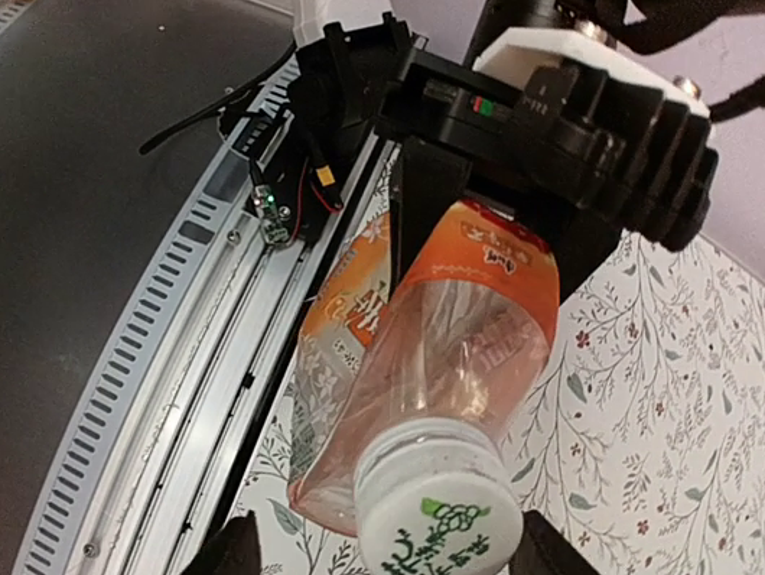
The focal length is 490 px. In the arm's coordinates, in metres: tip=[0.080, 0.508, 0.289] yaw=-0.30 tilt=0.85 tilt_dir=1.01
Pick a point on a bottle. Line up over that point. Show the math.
Bottle: at (406, 476)
Going straight down, the gripper lands at: (383, 537)
Error right in the image: about -0.003 m
Error up in the image: about 0.014 m
Image right, in the arm's axes = (cos(yaw), sin(yaw)) = (cos(-0.30), sin(-0.30)) = (0.955, -0.296)
Image up, in the arm's axes = (-sin(yaw), cos(yaw)) = (0.296, 0.955)
Move = error right * image right + error up * image up = -0.003 * (0.955, -0.296) + 0.014 * (0.296, 0.955) = (0.001, 0.014) m
Target = tip + move = (0.080, 0.508) + (0.001, 0.014) = (0.081, 0.522) m
Length of the move = sqrt(0.001^2 + 0.014^2) = 0.014 m
Lined up before moving (within 0.02 m)? 0.014 < 0.02, so yes
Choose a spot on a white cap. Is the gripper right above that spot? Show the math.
White cap: at (438, 509)
Going straight down, the gripper lands at: (383, 537)
Error right in the image: about 0.002 m
Error up in the image: about 0.008 m
Image right, in the arm's axes = (cos(yaw), sin(yaw)) = (cos(-0.30), sin(-0.30)) = (0.955, -0.296)
Image up, in the arm's axes = (-sin(yaw), cos(yaw)) = (0.296, 0.955)
Move = error right * image right + error up * image up = 0.002 * (0.955, -0.296) + 0.008 * (0.296, 0.955) = (0.004, 0.007) m
Target = tip + move = (0.080, 0.508) + (0.004, 0.007) = (0.084, 0.515) m
Length of the move = sqrt(0.004^2 + 0.007^2) = 0.008 m
Lined up (within 0.02 m)? 0.008 < 0.02, so yes
